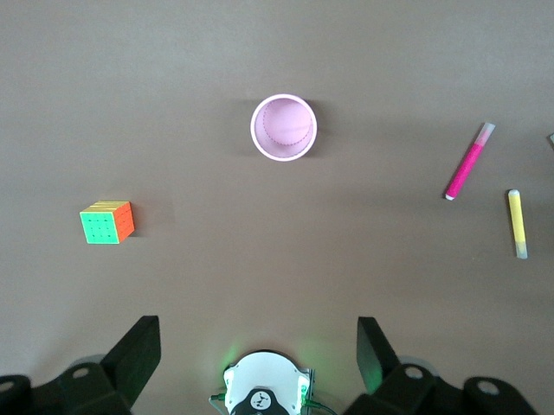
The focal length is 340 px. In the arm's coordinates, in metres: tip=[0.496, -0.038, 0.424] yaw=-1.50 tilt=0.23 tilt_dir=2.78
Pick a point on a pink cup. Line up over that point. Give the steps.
Pink cup: at (283, 125)
Where the gripper would land: (297, 174)
Error right in the picture ≈ -0.023 m
Error up in the picture ≈ 0.081 m
Picture right, in the arm's axes = (cos(yaw), sin(yaw)) = (cos(-1.50), sin(-1.50)) = (0.071, -0.997)
Picture up, in the arm's axes = (-sin(yaw), cos(yaw)) = (0.997, 0.071)
Move = error right * picture right + error up * picture up = -0.023 * (0.071, -0.997) + 0.081 * (0.997, 0.071) = (0.079, 0.029) m
New position = tip + move = (0.496, -0.038) + (0.079, 0.029) = (0.575, -0.009) m
Distance to move = sqrt(0.079^2 + 0.029^2) = 0.084 m
Already lined up (within 0.02 m)? 0.084 >= 0.02, so no
